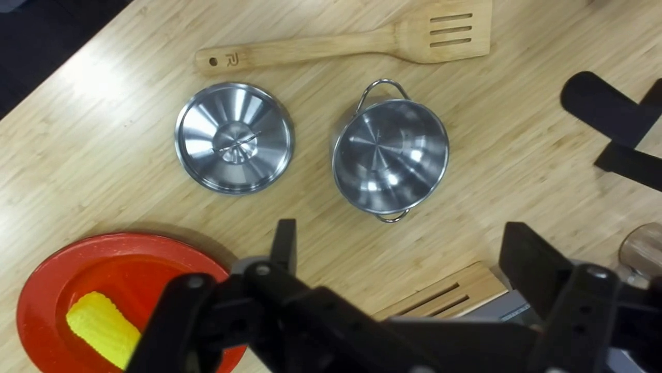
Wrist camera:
0.07 m wide hole, the metal lid seen at [201, 137] pass or not
Write 1 for yes and 0 for no.

0

Give me the range from the camera to the metal lid seen at [201, 137]. Use metres.

0.383 m

Report the depth value at the slotted wooden spatula seen at [320, 47]. Use metres.

0.364 m

